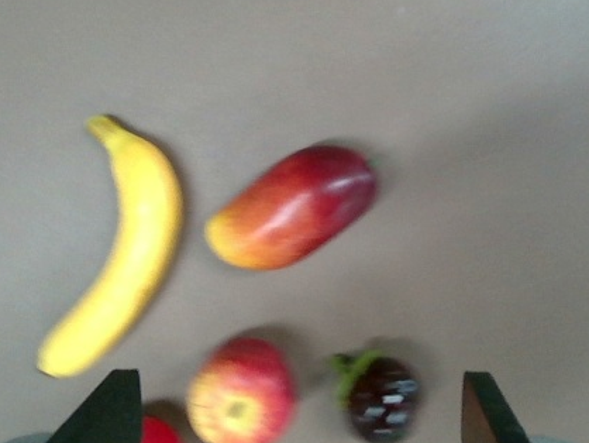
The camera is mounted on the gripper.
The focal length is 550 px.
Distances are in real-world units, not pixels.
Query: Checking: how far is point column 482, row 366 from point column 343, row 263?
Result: 5.4 in
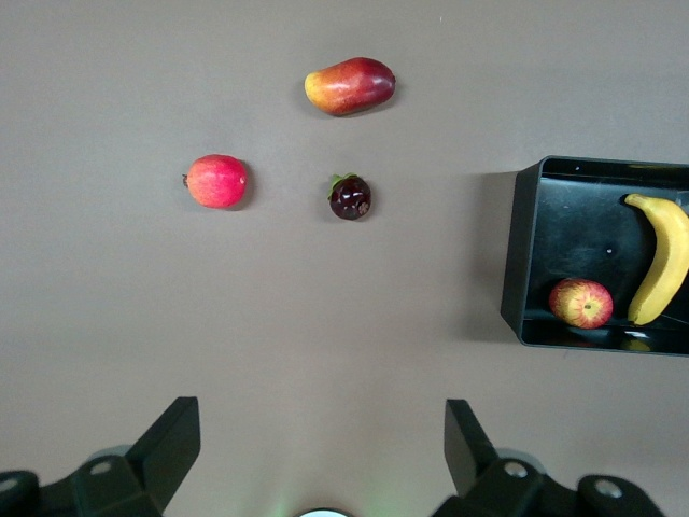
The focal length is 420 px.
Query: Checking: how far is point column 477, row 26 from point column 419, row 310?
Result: 16.4 in
